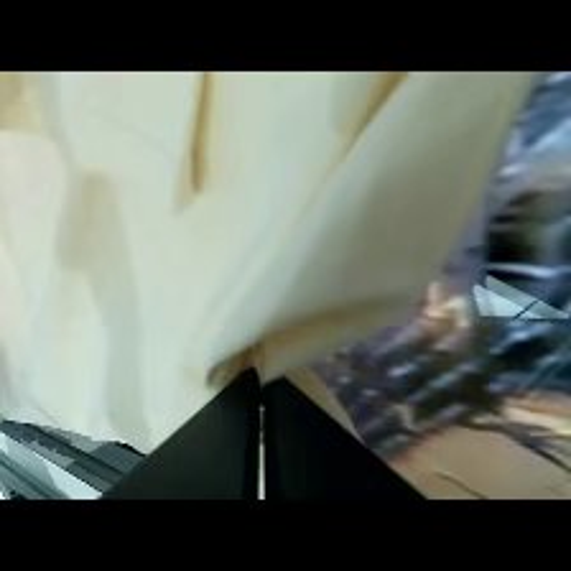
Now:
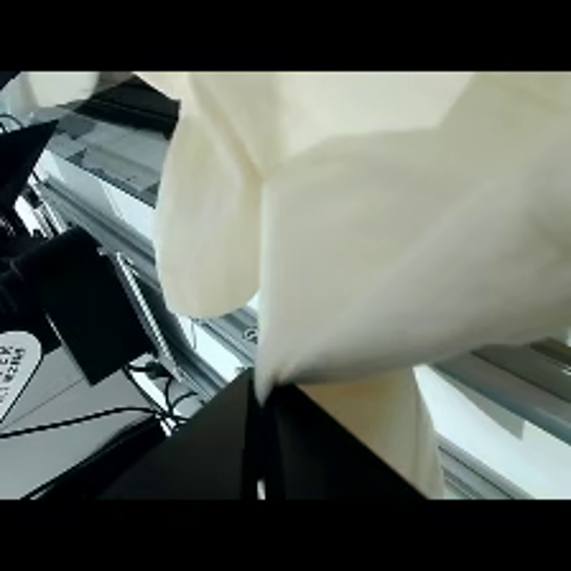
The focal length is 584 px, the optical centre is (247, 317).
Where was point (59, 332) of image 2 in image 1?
out of view
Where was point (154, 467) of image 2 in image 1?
on the gripper
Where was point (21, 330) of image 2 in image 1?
out of view
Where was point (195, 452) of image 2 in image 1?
on the gripper
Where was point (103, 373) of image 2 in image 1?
out of view
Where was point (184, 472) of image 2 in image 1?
on the gripper
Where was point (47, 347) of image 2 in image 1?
out of view
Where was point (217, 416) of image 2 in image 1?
on the gripper
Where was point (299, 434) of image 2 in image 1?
on the gripper
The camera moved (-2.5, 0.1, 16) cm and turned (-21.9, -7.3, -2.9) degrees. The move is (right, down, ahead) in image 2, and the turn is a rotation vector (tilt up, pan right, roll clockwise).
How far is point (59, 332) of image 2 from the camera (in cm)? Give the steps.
Same point in image 1: out of view, so can't triangulate
Depth by eye ≈ 51.3 cm
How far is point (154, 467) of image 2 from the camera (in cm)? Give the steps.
Same point in image 1: it moves with the camera, so can't triangulate
Depth by eye ≈ 10.7 cm
